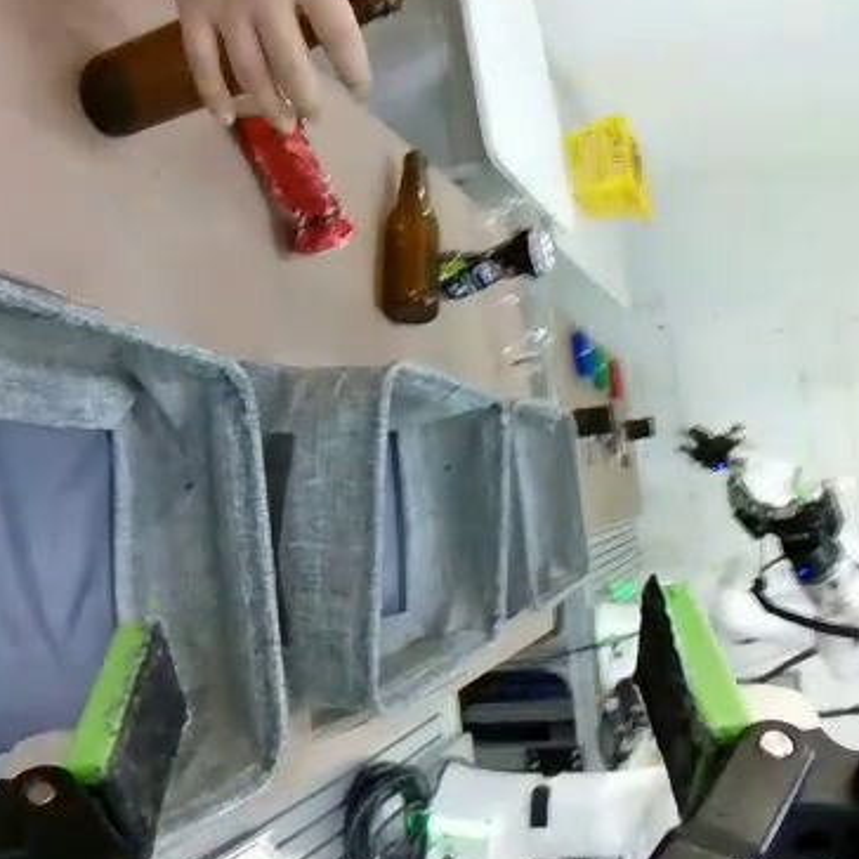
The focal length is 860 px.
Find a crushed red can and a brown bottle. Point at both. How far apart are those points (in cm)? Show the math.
Crushed red can: at (298, 182), depth ≈ 62.1 cm
Brown bottle: at (411, 239), depth ≈ 80.5 cm
Offset across the image ≈ 9.3 cm
Depth offset = 80.5 - 62.1 = 18.4 cm
Distance = √(offset across the image² + depth offset²) = √(9.3² + 18.4²) = 20.6 cm
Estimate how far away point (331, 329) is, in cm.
70.5
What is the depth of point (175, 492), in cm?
45.0
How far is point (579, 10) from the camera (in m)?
2.30
